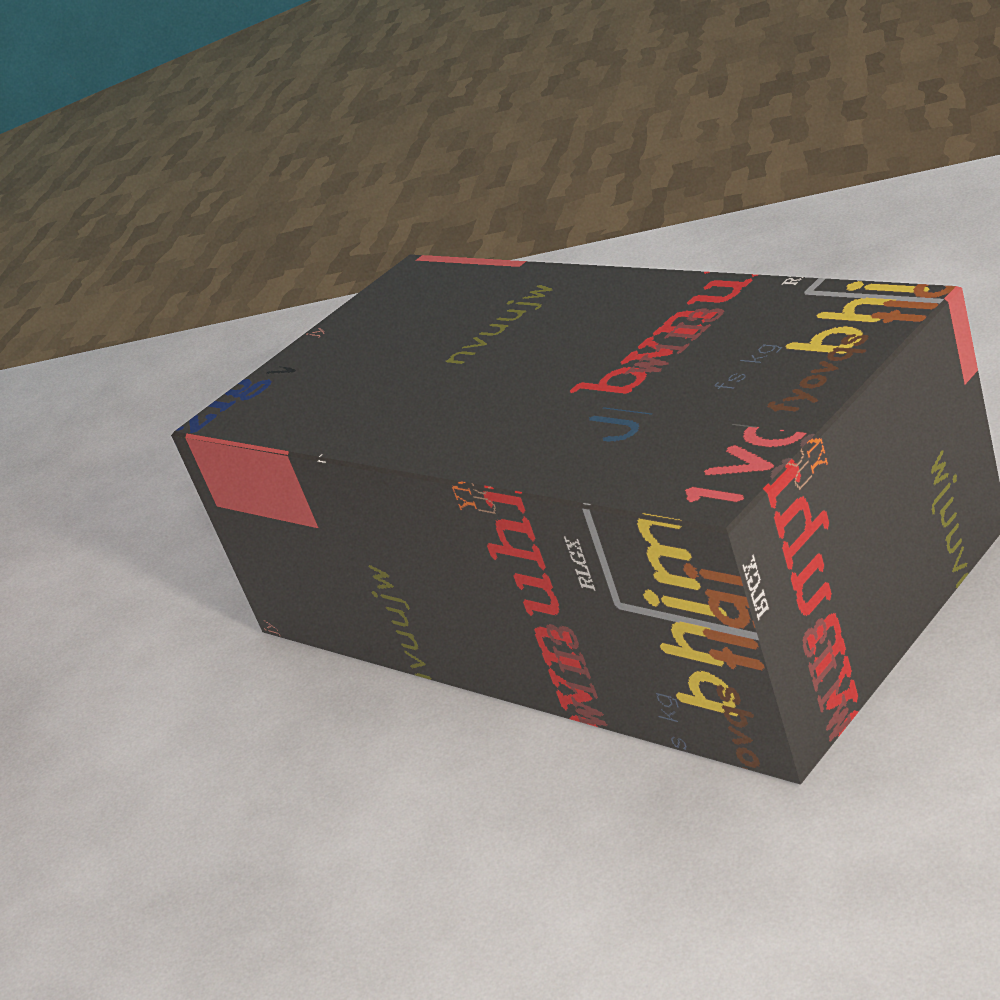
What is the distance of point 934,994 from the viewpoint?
0.999ft

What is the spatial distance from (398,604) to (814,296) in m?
0.12

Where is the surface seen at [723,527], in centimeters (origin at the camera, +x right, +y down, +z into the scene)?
(4.1, 0.5, 32.8)

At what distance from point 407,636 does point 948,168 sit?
27.4 cm

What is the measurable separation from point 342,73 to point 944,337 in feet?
9.62

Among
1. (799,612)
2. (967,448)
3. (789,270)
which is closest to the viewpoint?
(799,612)

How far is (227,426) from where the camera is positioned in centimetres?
43.1

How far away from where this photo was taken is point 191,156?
3.04 metres

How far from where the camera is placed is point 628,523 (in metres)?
0.34

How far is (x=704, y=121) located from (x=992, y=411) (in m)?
2.05

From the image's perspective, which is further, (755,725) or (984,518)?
(984,518)

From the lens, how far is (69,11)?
3552 millimetres

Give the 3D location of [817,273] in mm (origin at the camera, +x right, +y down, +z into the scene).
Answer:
(98, -70, 549)

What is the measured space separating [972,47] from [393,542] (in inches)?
84.78

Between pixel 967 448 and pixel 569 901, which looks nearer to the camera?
pixel 569 901

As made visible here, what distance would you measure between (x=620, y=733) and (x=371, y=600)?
0.07m

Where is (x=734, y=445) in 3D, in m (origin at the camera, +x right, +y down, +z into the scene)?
(0.046, -0.011, 0.351)

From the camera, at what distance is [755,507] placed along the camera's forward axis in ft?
1.09

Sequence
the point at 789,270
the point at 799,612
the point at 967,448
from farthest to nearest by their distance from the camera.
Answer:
the point at 789,270
the point at 967,448
the point at 799,612

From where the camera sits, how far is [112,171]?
122.52 inches

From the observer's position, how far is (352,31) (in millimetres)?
3416

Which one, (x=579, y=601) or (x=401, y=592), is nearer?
(x=579, y=601)

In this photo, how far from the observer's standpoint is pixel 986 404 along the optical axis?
0.46m
